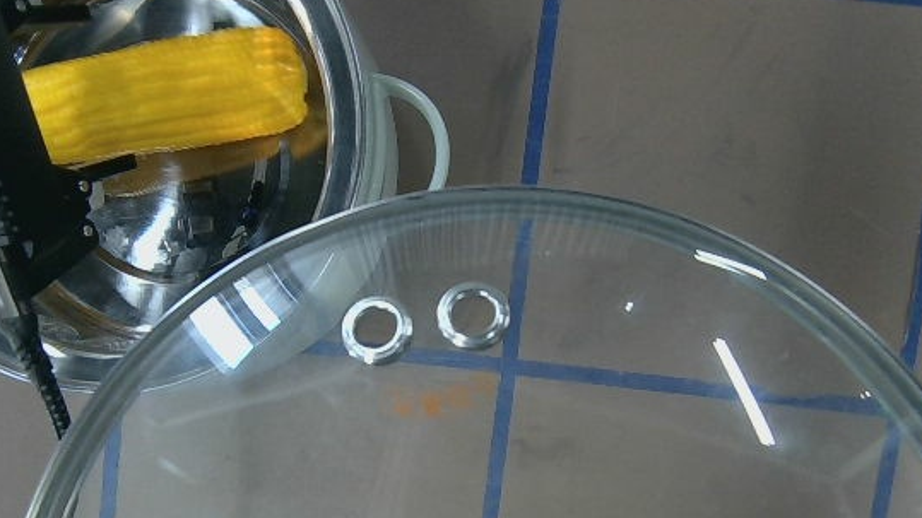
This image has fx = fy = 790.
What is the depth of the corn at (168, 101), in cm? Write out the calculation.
Physical size ~ 5.1 cm
Edge pixels: (159, 42), (177, 150)
Size in the image = sqrt((177 - 159)**2 + (150 - 42)**2) = 109 px
Depth = focal length * physical size / size in the image = 790 * 5.1 / 109 = 37.0 cm
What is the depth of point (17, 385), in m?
0.50
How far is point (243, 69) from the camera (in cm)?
38.6
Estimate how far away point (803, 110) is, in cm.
46.3
